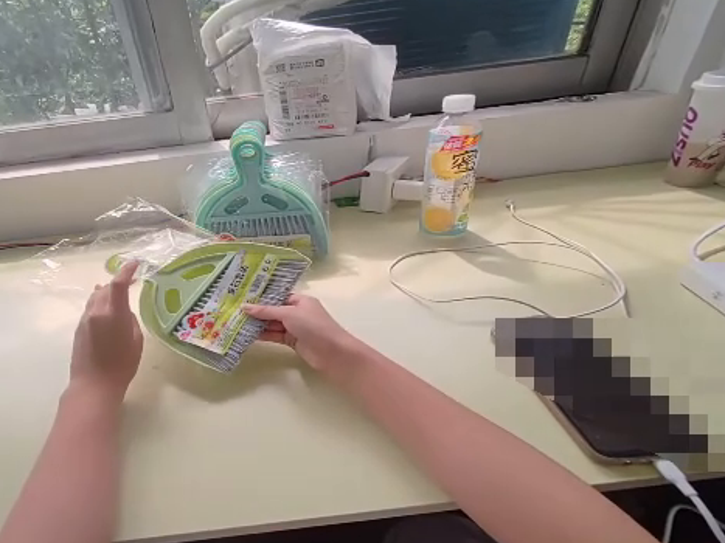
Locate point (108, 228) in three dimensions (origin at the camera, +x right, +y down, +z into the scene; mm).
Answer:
(-280, -64, 499)

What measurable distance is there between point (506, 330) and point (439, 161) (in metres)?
0.277

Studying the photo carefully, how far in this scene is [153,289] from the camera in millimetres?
459

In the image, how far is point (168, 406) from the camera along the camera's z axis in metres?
0.393

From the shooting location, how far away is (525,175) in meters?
0.934

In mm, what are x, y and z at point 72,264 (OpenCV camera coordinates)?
(-308, -9, 471)

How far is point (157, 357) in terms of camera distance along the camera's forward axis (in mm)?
447

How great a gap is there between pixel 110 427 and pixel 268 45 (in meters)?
0.633

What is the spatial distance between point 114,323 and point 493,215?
1.855ft

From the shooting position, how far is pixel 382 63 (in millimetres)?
672

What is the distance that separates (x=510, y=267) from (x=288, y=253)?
27.4cm

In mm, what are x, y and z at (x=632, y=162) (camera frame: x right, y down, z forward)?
(437, -248, 993)

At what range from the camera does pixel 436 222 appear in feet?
2.247

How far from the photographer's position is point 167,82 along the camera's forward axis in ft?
2.238

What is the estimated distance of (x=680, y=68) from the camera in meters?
0.875

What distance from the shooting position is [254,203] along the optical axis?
0.597 m
